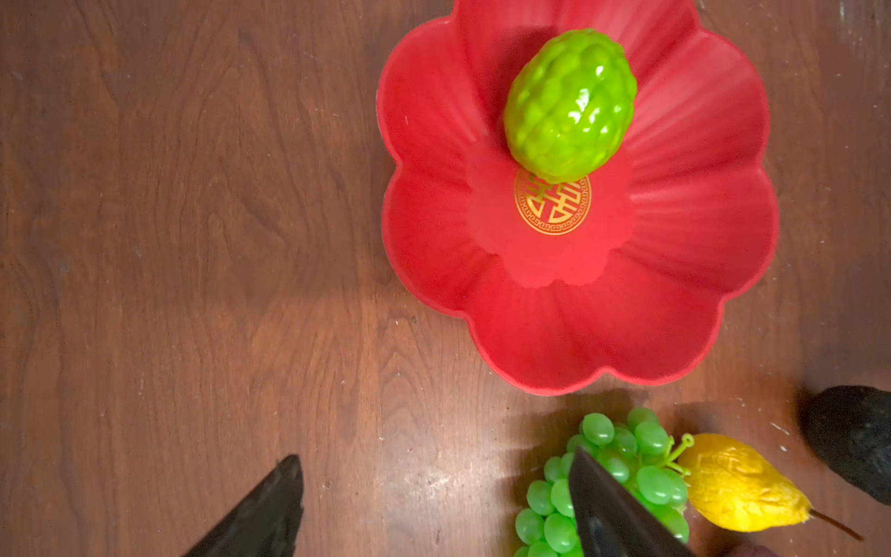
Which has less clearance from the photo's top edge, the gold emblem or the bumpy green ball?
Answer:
the bumpy green ball
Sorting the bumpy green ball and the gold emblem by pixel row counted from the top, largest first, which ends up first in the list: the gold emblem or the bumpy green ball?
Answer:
the gold emblem
